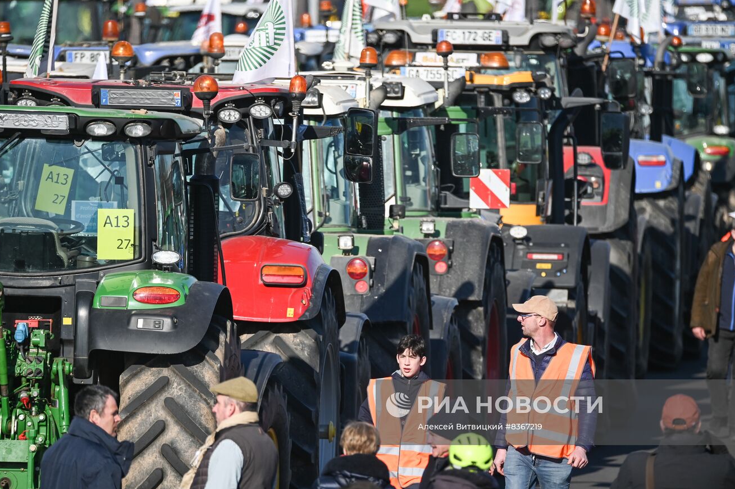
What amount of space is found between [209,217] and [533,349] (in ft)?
5.98

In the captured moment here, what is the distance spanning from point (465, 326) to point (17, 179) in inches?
214

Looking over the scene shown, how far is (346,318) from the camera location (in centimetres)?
987

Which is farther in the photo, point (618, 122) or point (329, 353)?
point (618, 122)

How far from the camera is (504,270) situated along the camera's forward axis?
42.0ft

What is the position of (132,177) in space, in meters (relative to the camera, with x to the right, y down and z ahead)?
(-1.09, -0.31, 7.45)

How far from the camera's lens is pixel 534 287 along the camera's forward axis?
13.7 metres

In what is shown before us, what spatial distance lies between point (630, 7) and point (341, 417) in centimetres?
1140

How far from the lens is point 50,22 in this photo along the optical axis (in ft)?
40.5

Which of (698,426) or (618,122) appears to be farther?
(618,122)

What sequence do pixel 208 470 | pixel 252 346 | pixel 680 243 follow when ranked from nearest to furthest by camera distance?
pixel 208 470 → pixel 252 346 → pixel 680 243

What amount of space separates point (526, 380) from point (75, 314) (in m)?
2.26

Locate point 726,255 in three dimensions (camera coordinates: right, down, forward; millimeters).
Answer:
(2759, 84, 12299)

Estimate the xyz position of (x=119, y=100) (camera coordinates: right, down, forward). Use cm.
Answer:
(-137, -80, 888)

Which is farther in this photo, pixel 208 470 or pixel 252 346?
pixel 252 346

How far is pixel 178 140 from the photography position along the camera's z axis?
297 inches

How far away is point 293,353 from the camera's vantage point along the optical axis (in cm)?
873

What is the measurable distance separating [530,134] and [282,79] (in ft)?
8.79

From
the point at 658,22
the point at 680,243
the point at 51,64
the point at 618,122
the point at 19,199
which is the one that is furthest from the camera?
the point at 658,22

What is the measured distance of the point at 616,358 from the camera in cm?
1515

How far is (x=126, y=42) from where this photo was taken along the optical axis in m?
11.6

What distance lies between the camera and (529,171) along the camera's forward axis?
46.2ft

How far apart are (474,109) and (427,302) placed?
7.88ft
